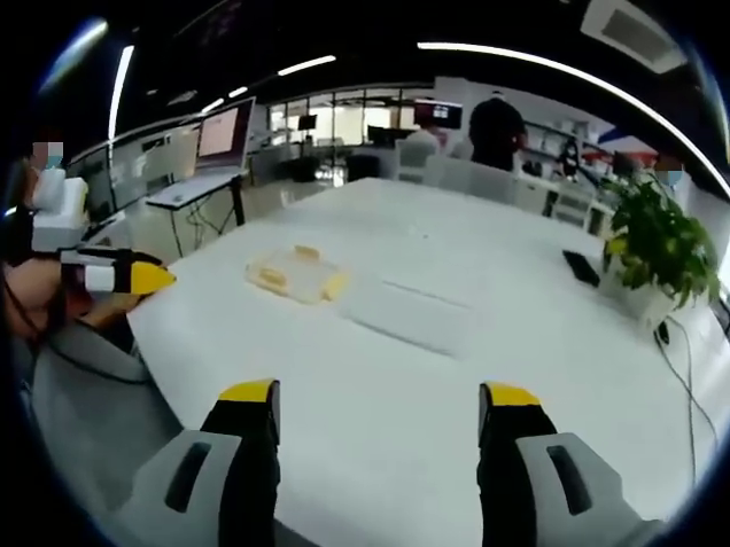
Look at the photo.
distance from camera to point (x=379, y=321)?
331 mm.

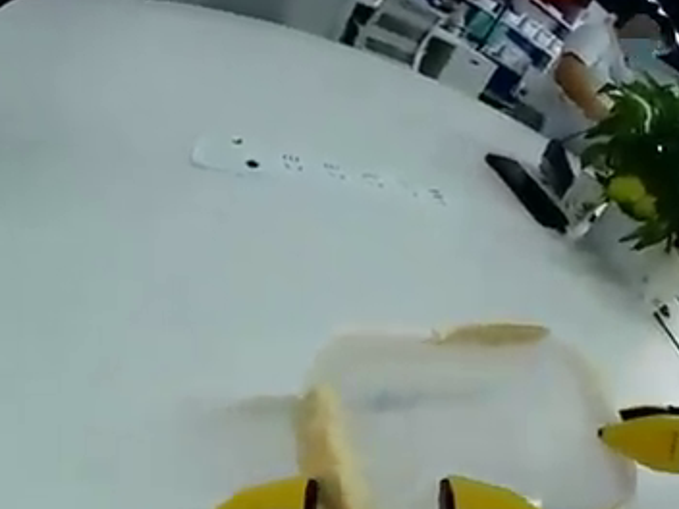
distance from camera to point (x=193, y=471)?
153 mm.

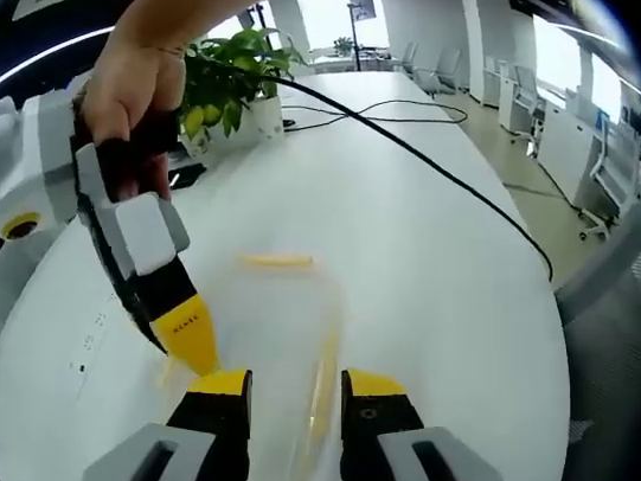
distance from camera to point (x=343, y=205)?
347 mm.

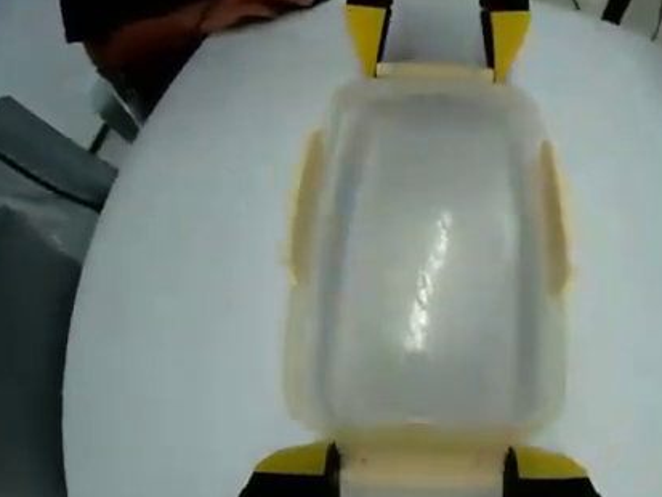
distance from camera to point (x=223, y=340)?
176 mm.

